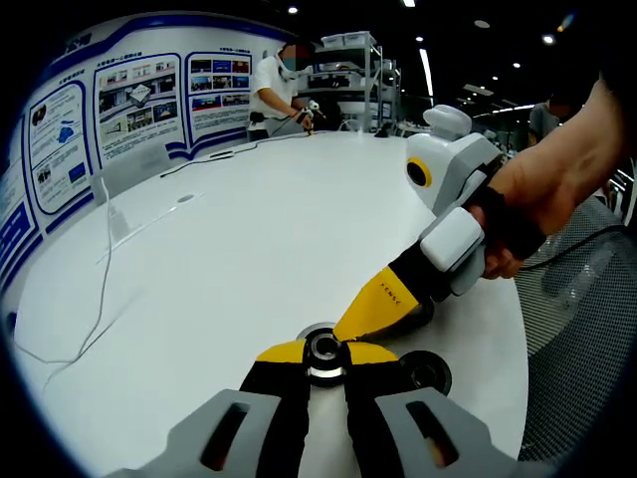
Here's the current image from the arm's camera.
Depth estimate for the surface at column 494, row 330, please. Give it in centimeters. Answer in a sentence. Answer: Seen from the camera, the surface at column 494, row 330 lies at a depth of 13.4 centimeters.
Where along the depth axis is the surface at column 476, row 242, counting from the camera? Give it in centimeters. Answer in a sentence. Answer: The surface at column 476, row 242 lies at roughly 9.9 centimeters from the camera.
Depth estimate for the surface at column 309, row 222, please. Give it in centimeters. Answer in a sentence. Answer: The camera sees the surface at column 309, row 222 at a depth of 29.1 centimeters.
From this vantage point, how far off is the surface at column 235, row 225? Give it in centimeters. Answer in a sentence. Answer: The surface at column 235, row 225 appears at a camera distance of 28.9 centimeters.
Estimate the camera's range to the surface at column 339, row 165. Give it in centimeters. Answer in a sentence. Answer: Looking through the camera, the surface at column 339, row 165 is about 56.2 centimeters away.
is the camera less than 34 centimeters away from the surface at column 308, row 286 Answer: yes
